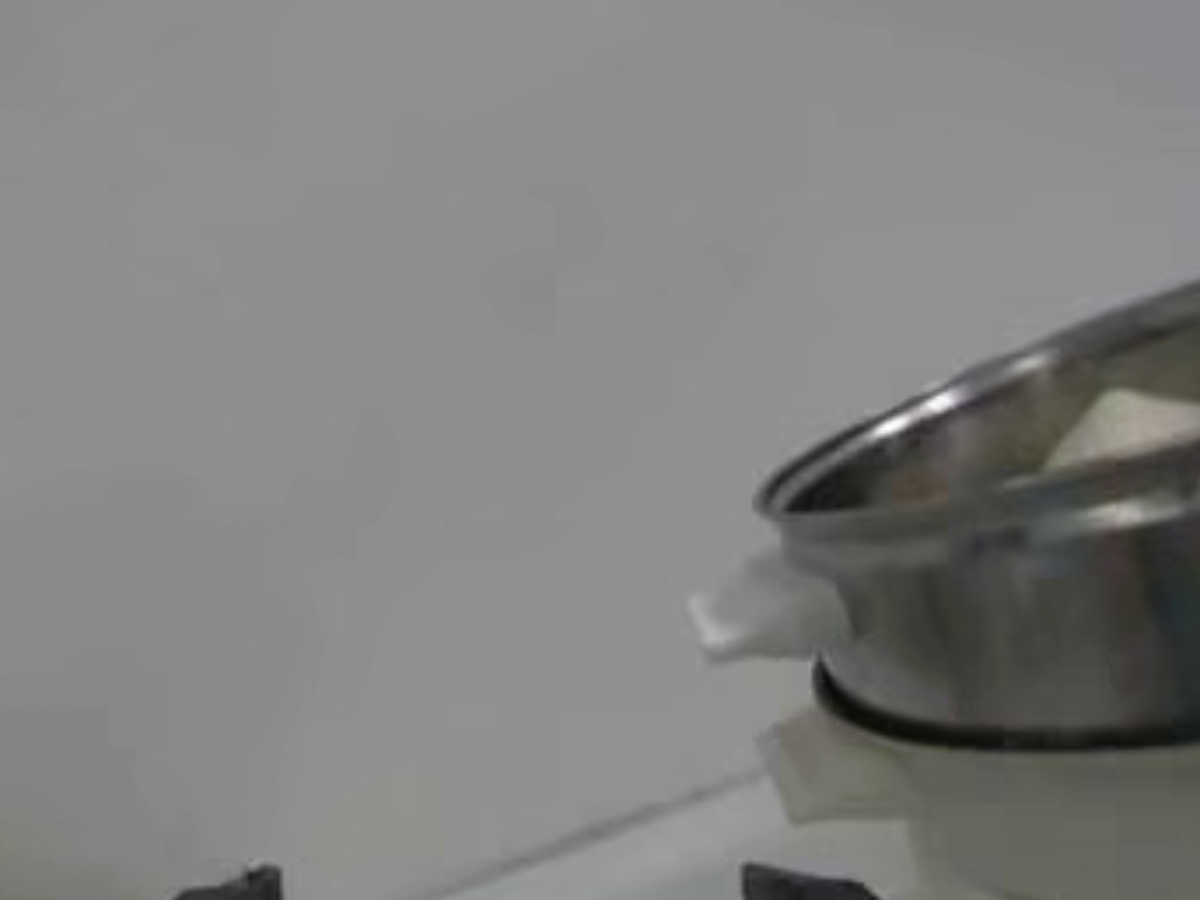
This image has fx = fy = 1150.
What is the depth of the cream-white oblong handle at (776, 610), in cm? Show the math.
Physical size: about 4.3 cm
Endpoints: (705, 646), (827, 585)
Size in the image = sqrt((827 - 705)^2 + (646 - 585)^2) = 136 px
Depth = focal length * physical size / size in the image = 1150 * 4.3 / 136 = 36.4 cm
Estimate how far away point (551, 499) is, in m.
0.741
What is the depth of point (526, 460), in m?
0.737
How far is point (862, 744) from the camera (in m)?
0.372
